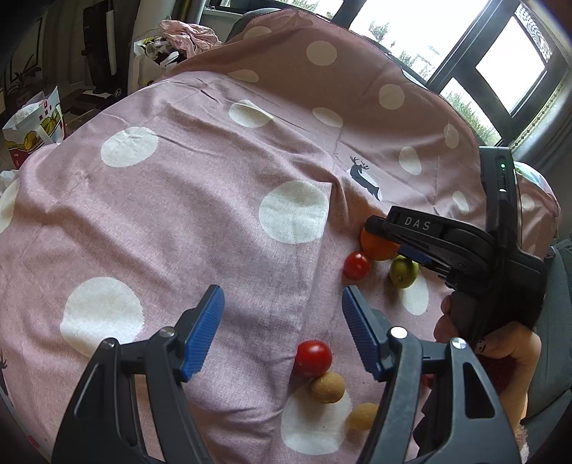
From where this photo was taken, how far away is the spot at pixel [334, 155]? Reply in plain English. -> The spot at pixel [334, 155] sits 0.311 metres from the camera.
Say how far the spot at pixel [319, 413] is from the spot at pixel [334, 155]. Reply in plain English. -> The actual distance between the spot at pixel [319, 413] and the spot at pixel [334, 155] is close to 0.319 metres.
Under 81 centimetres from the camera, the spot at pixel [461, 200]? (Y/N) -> Y
